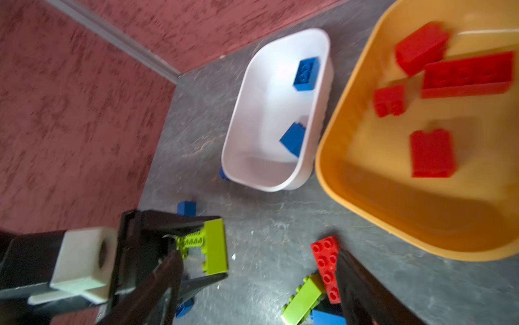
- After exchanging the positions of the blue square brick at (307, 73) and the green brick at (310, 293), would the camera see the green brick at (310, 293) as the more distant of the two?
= yes
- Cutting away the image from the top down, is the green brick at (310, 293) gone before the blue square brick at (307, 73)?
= no
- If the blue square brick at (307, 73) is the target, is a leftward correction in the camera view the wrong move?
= yes
